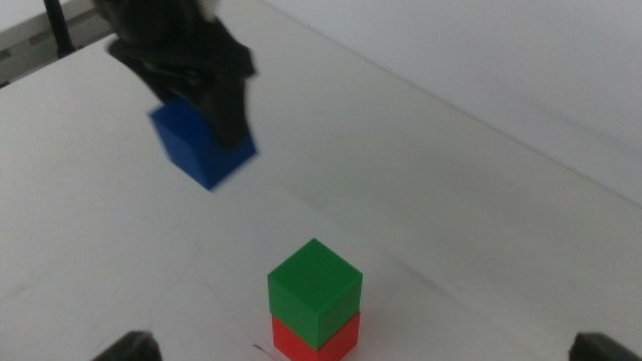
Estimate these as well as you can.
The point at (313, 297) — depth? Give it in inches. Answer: 18.2 in.
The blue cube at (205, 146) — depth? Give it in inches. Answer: 16.7 in.
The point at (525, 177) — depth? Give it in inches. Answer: 27.6 in.
